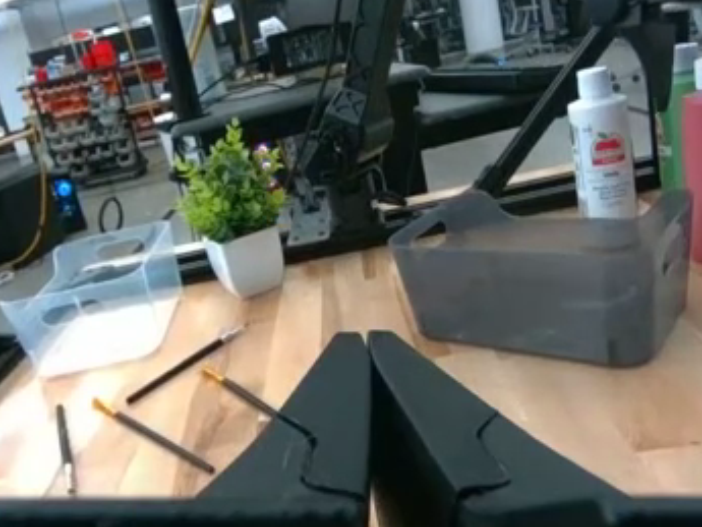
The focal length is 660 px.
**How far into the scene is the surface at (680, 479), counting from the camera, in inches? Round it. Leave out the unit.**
13

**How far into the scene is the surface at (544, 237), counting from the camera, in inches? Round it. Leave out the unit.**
20

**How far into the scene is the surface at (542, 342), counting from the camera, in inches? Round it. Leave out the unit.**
19

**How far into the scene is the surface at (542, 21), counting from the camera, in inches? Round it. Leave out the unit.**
164

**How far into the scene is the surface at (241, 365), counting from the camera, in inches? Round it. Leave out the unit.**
22

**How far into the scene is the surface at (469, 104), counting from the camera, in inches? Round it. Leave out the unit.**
47

